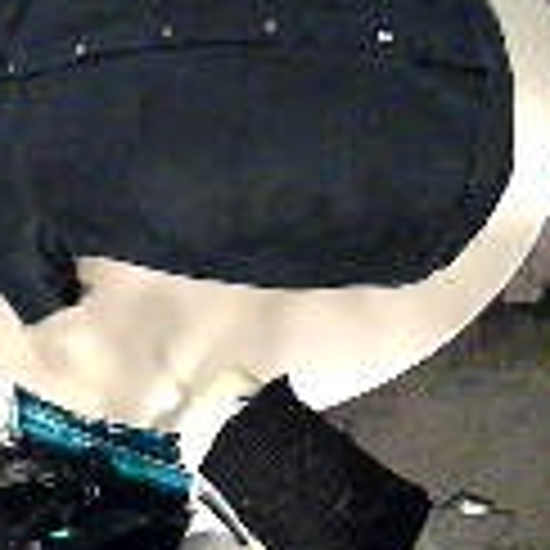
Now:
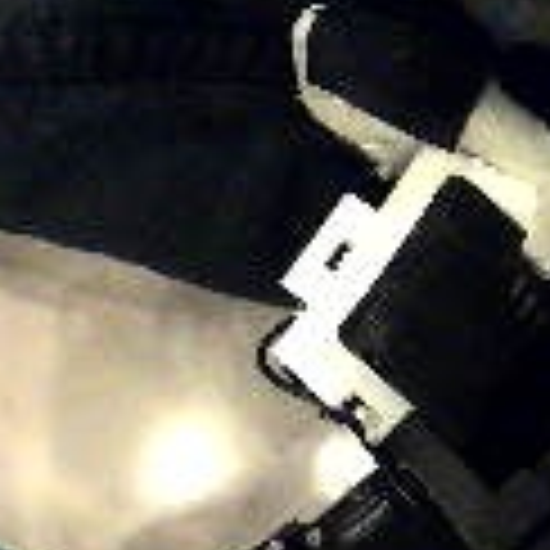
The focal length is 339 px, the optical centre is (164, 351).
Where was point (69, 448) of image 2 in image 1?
[149, 338]
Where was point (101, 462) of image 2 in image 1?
[167, 343]
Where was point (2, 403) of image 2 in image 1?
[107, 316]
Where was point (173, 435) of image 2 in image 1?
[206, 326]
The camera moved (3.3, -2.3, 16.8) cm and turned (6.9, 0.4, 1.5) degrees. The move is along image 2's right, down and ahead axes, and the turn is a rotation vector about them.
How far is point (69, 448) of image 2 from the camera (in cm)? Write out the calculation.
Same point in image 1: (149, 338)
Lens distortion: small
With the camera's turn undone = (149, 338) rotated by (-6.9, -0.4, -1.5) degrees = (147, 379)
Disparity in x = 147 − 69 = 78 px
Pixels from centre = 147 − 164 = -17 px
Depth = (focal length × move right − pixels from centre × move ahead) ÷ disparity = (339 × 3.3 − (-17) × 16.8) ÷ 78 = (1118.7 − (-285.6)) ÷ 78 = 1404.3 ÷ 78 = 18.0 cm
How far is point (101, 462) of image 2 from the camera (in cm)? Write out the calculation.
Same point in image 1: (167, 343)
Lens distortion: small
With the camera's turn undone = (167, 343) rotated by (-6.9, -0.4, -1.5) degrees = (165, 384)
Disparity in y = 384 − 462 = -78 px
Pixels from centre = 384 − 351 = 33 px
Depth = (focal length × move down − pixels from centre × move ahead) ÷ disparity = (339 × (-2.3) − 33 × 16.8) ÷ (-78) = (-779.7 − 554.4) ÷ (-78) = -1334.1 ÷ (-78) = 17.1 cm
